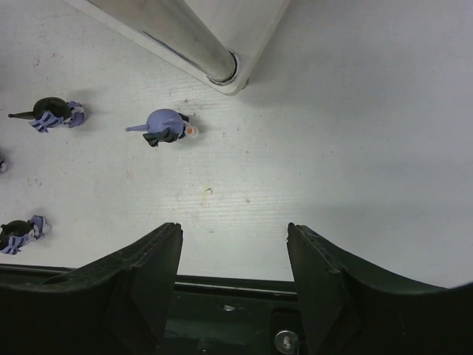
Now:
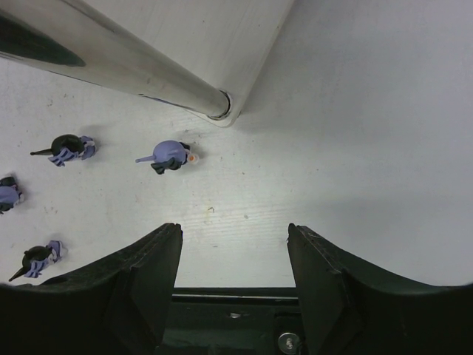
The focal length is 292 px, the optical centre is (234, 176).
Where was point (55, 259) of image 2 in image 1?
[37, 236]
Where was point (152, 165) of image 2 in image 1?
[144, 135]
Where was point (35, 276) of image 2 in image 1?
[13, 252]
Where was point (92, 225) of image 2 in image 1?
[78, 201]
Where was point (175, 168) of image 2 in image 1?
[170, 141]
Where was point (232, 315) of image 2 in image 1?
[226, 307]
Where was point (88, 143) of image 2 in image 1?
[76, 109]
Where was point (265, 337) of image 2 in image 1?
[261, 334]
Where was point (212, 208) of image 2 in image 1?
[210, 190]
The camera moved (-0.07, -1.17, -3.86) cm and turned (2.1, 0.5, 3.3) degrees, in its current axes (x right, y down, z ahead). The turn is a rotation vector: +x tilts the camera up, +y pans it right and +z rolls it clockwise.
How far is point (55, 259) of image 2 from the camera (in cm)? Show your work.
Same point in image 1: (37, 236)
Lens distortion: small
Without the rotation = (37, 236) rotated by (-2.1, -0.5, -3.3) degrees = (36, 259)
Parallax in x = 36 - 55 = -19 px
Pixels from centre = 36 - 234 = -198 px
Depth = (focal length * move right - pixels from centre * move ahead) / parallax = (292 * (-0.07) - (-198) * (-3.86)) / (-19) = (-20.44 - 764.28) / (-19) = -784.72 / (-19) = 41.3 cm
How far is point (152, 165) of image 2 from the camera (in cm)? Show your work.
Same point in image 1: (144, 135)
Lens distortion: small
Without the rotation = (144, 135) rotated by (-2.1, -0.5, -3.3) degrees = (140, 151)
Parallax in y = 151 - 165 = -14 px
Pixels from centre = 151 - 176 = -25 px
Depth = (focal length * move down - pixels from centre * move ahead) / parallax = (292 * (-1.17) - (-25) * (-3.86)) / (-14) = (-341.64 - 96.5) / (-14) = -438.14 / (-14) = 31.3 cm
